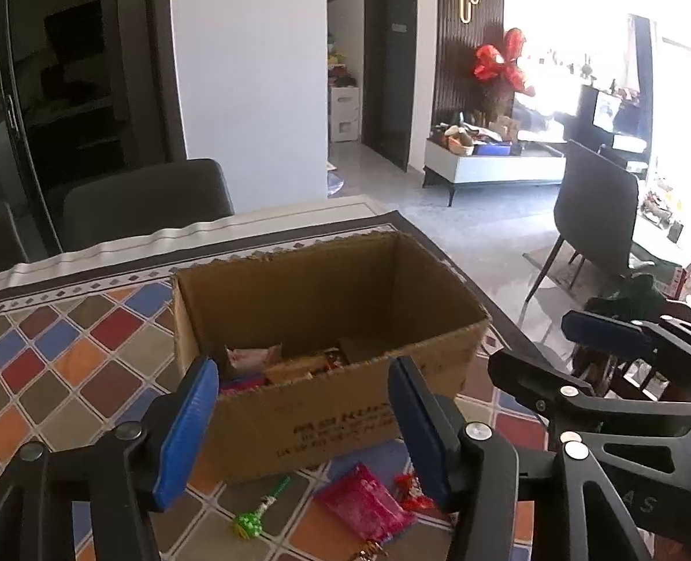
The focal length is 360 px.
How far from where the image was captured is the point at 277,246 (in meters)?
0.606

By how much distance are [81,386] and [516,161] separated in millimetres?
2869

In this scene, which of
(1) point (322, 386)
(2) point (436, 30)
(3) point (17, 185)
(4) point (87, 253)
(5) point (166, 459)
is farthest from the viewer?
(2) point (436, 30)

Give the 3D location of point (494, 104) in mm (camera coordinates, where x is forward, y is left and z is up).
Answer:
(2364, -1208, 1345)

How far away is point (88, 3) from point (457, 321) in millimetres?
3617

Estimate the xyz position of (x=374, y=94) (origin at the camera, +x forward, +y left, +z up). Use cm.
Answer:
(327.6, -33.6, 188.9)

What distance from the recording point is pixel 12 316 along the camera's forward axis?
40.7 cm

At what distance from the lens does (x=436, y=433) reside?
0.076m

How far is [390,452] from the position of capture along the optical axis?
0.326 meters

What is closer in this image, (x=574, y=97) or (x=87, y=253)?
(x=87, y=253)

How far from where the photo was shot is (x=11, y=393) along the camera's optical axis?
29.8 centimetres

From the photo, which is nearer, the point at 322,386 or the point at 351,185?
the point at 322,386

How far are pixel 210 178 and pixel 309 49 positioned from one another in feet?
2.890

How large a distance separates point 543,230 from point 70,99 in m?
4.174

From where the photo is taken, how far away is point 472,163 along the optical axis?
2.255 meters

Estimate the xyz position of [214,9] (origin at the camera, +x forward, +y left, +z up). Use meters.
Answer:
(0.941, 0.441, 0.983)

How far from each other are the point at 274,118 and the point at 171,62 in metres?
0.480

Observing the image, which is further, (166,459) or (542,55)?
(542,55)

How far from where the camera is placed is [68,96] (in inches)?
86.42

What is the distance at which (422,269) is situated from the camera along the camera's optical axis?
1.143 ft

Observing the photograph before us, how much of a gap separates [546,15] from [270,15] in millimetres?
2699

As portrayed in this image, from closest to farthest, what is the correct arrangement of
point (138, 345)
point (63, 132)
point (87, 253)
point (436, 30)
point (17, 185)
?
1. point (138, 345)
2. point (87, 253)
3. point (17, 185)
4. point (436, 30)
5. point (63, 132)

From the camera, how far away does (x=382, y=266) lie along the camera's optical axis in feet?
1.247
